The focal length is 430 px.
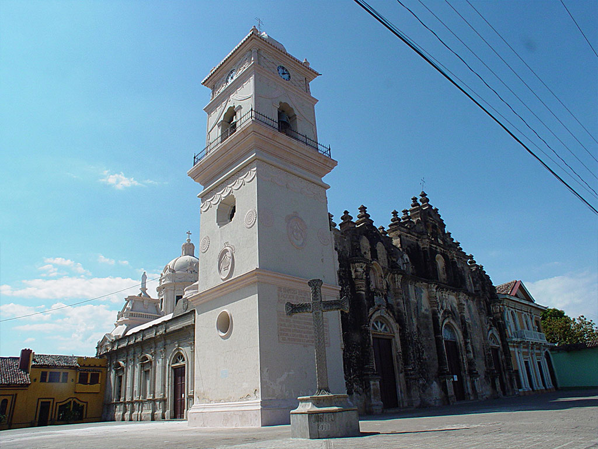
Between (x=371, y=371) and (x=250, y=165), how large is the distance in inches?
397

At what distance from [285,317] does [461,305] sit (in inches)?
652

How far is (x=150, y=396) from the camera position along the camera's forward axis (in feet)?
78.9

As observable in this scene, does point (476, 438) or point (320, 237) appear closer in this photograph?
point (476, 438)

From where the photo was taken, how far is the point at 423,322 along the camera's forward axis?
23.2 metres

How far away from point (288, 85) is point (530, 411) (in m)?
14.6

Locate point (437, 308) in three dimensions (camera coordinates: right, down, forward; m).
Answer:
(7.84, 4.77, 24.16)

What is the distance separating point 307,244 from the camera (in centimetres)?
1619

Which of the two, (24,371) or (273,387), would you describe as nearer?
(273,387)

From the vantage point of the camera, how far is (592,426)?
7.33 metres

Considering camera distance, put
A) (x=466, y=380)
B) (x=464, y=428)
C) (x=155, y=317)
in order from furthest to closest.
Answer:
(x=155, y=317)
(x=466, y=380)
(x=464, y=428)

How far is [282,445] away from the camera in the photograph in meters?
6.91

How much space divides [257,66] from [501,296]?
26.4m

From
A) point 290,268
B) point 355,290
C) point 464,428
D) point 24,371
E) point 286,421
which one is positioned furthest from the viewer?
point 24,371

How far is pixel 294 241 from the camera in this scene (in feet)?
51.3

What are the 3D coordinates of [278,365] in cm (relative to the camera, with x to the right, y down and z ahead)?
(-65, 438, 1334)

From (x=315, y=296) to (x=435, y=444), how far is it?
4088 millimetres

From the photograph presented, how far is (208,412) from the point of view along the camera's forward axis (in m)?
14.1

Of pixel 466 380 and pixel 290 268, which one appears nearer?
pixel 290 268

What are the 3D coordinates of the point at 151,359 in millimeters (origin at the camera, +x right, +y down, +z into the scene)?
(-8499, 7758, 24625)

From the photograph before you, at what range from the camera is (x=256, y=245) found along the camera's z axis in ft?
47.4

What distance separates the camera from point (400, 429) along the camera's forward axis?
30.1ft

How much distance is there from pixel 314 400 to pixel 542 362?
113 feet
